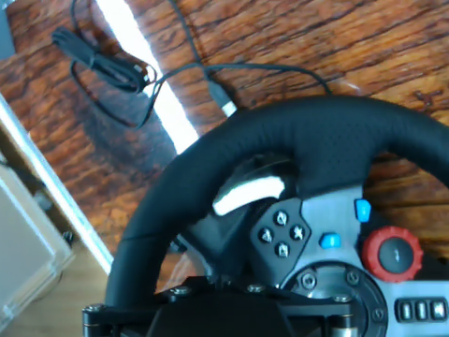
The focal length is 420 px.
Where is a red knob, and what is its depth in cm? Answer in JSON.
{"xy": [392, 252], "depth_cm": 26.0}
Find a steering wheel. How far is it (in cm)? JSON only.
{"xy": [332, 131], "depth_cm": 25.2}
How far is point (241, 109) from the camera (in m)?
0.40
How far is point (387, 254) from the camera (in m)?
0.26
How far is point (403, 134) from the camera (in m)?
0.25
